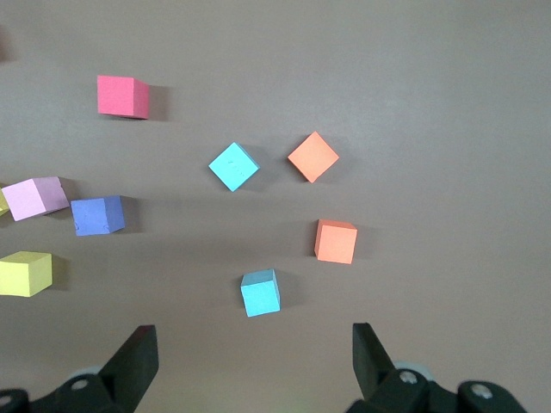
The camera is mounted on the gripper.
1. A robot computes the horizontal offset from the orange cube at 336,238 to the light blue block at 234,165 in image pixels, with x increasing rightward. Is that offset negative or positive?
Negative
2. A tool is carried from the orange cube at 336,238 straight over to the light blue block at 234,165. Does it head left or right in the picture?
Left
